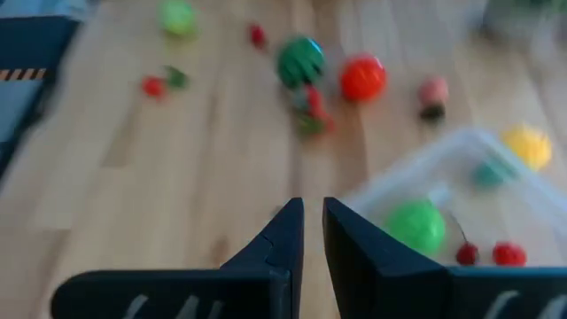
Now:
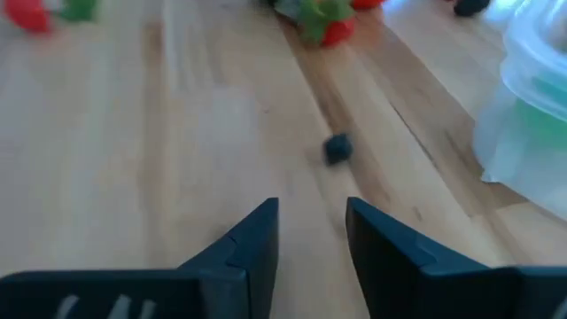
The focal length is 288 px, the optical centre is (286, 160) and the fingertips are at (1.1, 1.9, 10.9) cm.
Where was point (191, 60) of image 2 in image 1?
[230, 131]
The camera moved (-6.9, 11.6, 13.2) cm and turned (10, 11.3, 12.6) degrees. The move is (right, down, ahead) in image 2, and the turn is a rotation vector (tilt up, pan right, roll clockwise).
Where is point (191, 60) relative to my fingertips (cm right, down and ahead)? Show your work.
In image 1: (230, 131)
Lens distortion: small
Corrected for the turn = (230, 131) rotated by (-10, -11.3, -12.6) degrees = (168, 201)
Parallax in y = 201 − 60 = 141 px
Pixels from centre = 201 − 160 = 41 px
Depth = (focal length × move down − pixels from centre × move ahead) / parallax = (288 × 11.6 − 41 × 13.2) / 141 = (3340.8 − 541.2) / 141 = 2799.6 / 141 = 19.9 cm
Right of the camera = (x − centre x) × depth / focal length = (191 − 286) × 19.9 / 288 = -6.6 cm
Down from the camera = (y − centre y) × depth / focal length = (60 − 160) × 19.9 / 288 = -6.9 cm
Offset = (right, down, depth) − fingertips = (-6.6, -6.9, 19.9) − (1.1, 1.9, 10.9) = (-7.7, -8.8, 9.0) cm
Between the fingers? no
